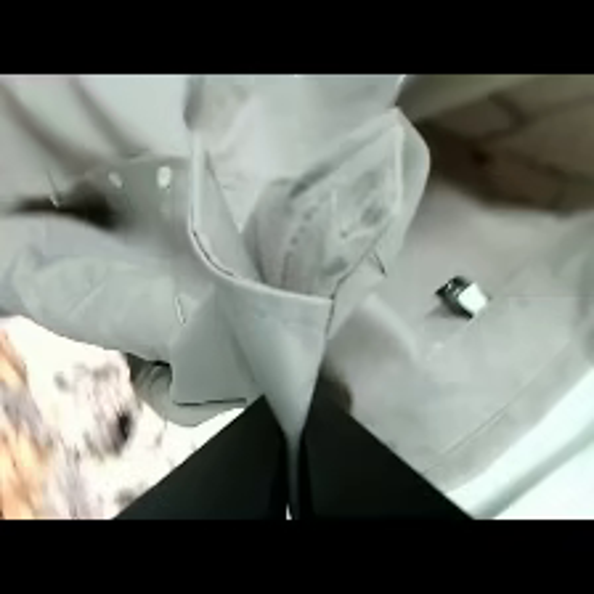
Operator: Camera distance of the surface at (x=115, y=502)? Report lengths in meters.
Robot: Looks like 0.525m.
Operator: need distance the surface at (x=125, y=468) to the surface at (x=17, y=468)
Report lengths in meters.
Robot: I get 0.087m.
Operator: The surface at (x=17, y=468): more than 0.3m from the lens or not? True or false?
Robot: true
